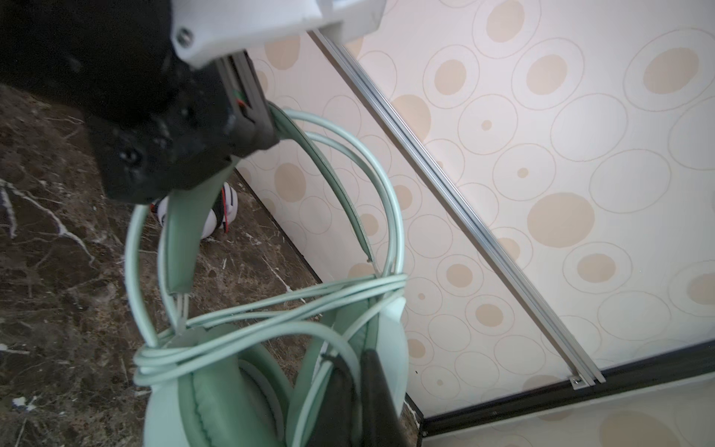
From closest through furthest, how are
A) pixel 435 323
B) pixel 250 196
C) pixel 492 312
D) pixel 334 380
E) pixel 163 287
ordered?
pixel 334 380
pixel 163 287
pixel 492 312
pixel 435 323
pixel 250 196

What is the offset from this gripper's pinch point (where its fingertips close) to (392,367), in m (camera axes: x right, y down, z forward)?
(0.021, 0.027, 0.046)

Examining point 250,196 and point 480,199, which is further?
point 250,196

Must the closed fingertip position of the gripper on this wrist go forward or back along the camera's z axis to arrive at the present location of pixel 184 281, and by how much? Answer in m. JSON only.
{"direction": "forward", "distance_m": 0.061}

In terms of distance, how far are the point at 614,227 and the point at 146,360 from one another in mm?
666

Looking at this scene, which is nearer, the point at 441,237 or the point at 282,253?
the point at 441,237

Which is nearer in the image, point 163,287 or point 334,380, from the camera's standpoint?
point 334,380

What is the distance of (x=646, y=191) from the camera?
0.43 m

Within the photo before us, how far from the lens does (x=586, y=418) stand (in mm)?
508

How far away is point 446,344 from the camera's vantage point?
65.5 centimetres

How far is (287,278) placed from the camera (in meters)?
0.64

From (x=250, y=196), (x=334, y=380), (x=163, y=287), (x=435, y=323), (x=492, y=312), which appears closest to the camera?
(x=334, y=380)

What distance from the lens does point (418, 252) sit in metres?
0.62

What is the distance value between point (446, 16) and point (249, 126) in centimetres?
52.7

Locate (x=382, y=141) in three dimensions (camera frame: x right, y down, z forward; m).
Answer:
(0.059, -0.170, 0.576)

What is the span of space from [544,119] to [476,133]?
0.11m

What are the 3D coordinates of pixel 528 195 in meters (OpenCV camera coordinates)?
(0.337, -0.046, 0.493)

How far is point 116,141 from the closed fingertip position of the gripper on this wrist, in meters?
0.12

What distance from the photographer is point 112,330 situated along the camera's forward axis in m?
0.36

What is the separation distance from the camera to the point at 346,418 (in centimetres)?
6.4

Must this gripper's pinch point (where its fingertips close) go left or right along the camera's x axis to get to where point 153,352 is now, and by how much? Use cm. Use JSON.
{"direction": "left", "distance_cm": 10.3}

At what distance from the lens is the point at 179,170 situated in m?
0.10

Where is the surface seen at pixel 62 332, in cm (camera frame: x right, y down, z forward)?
(-38.9, 13.9, 33.0)

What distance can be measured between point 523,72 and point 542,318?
0.45 meters

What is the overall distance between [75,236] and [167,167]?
47.3cm

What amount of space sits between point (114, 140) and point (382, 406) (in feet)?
0.43

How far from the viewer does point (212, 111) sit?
9.2 centimetres
